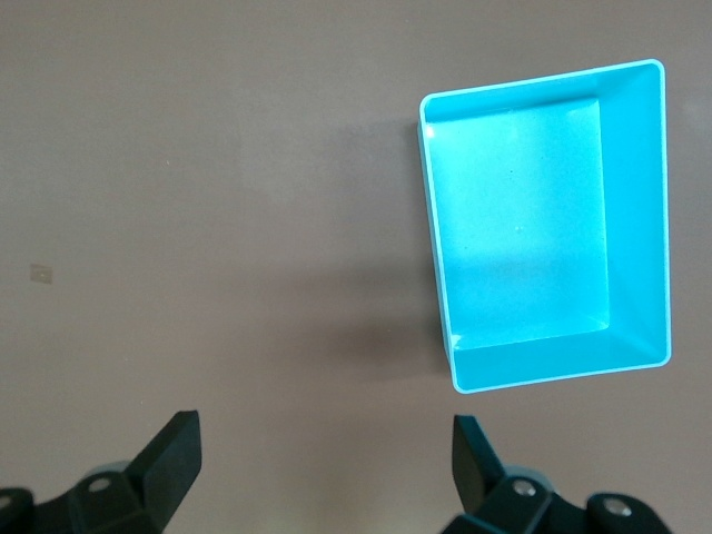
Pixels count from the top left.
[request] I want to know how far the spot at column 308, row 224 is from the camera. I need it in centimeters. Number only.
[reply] 54.9
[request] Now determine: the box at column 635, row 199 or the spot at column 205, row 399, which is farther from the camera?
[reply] spot at column 205, row 399
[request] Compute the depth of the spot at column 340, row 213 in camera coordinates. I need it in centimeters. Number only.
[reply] 54.6
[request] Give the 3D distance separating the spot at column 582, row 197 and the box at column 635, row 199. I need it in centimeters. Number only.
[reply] 6.7
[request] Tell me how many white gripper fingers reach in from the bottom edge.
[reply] There are two gripper fingers at the bottom edge, but they are black, not white.
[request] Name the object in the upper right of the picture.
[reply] It is an empty, bright blue rectangular bin.
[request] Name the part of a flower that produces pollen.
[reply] The anther, at the tip of the stamen, produces pollen.
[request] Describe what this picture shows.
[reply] An empty bright blue rectangular bin sits on a plain greyish-brown surface, with two black gripper fingers reaching in from the bottom of the view.
